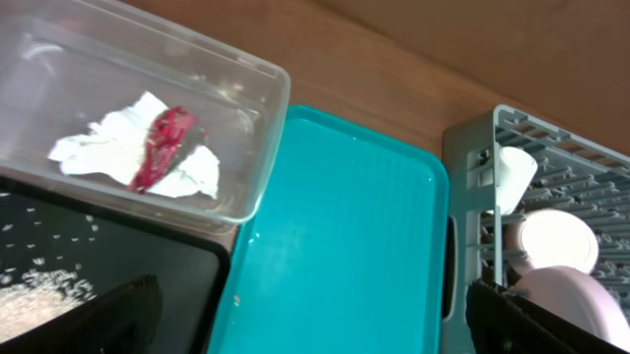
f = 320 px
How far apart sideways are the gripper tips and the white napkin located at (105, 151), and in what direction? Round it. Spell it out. left twenty-three centimetres
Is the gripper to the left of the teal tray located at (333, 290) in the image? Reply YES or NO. YES
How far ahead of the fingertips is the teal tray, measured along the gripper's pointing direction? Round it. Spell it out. twenty-five centimetres
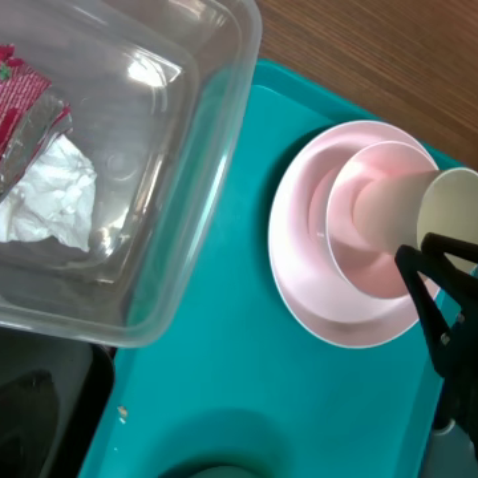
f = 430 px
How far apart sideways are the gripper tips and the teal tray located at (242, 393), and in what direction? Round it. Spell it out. left two centimetres
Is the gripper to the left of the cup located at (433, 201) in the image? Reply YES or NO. YES
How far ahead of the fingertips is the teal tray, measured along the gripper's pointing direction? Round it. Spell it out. eighteen centimetres
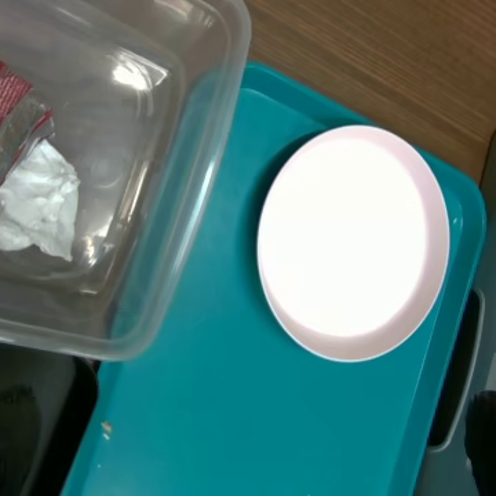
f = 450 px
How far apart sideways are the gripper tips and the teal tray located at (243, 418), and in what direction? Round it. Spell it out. left one centimetre
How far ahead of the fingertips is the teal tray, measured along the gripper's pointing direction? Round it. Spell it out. eighteen centimetres
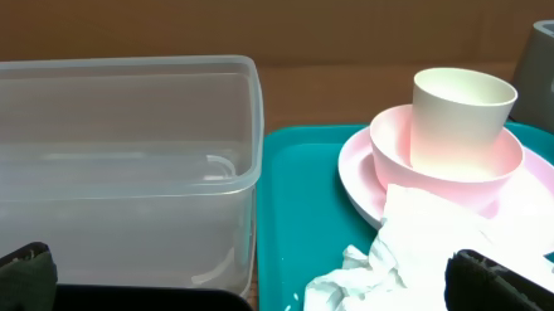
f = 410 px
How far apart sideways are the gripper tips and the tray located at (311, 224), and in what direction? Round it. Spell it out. right five centimetres
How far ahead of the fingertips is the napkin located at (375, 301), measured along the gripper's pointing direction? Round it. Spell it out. ten centimetres
